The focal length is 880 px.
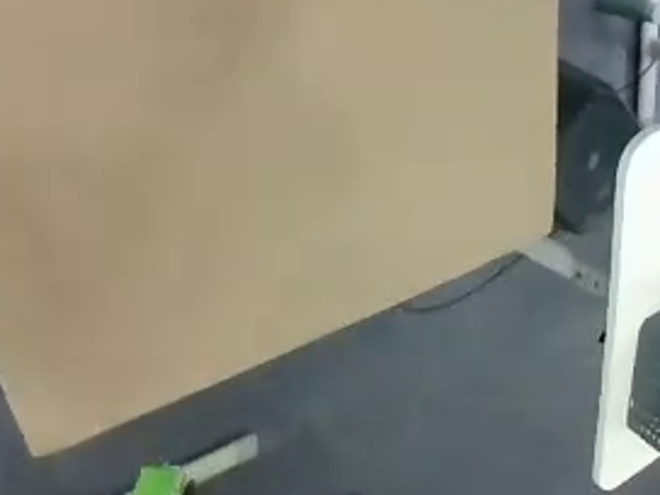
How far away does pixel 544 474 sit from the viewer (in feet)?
9.246

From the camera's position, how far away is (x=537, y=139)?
0.890 meters

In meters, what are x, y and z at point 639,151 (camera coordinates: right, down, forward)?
(0.366, -0.115, 0.999)

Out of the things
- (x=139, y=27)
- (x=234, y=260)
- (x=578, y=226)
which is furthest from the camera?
(x=578, y=226)

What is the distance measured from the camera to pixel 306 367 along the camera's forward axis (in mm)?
2079

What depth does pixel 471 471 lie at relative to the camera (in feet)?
8.470

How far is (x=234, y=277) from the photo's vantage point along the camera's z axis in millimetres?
755

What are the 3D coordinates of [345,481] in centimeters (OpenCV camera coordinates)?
(3.6, 62.5, 230.2)

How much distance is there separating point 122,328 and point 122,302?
25 mm

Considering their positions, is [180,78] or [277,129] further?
[277,129]

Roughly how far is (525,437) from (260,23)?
2.244 m

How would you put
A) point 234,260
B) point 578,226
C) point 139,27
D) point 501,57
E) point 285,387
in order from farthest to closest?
point 285,387 → point 578,226 → point 501,57 → point 234,260 → point 139,27

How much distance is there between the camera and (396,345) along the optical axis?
220.8cm

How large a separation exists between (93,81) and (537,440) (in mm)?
2369

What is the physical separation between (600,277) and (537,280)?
1.166 m

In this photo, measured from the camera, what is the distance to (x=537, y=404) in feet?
8.652

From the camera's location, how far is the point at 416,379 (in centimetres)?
229.3

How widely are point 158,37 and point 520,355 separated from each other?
2027 mm

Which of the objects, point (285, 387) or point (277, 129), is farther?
point (285, 387)

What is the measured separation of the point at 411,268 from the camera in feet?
2.828

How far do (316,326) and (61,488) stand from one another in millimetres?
1237

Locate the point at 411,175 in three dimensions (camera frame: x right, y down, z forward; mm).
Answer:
(75, -67, 817)

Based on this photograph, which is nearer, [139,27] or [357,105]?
[139,27]
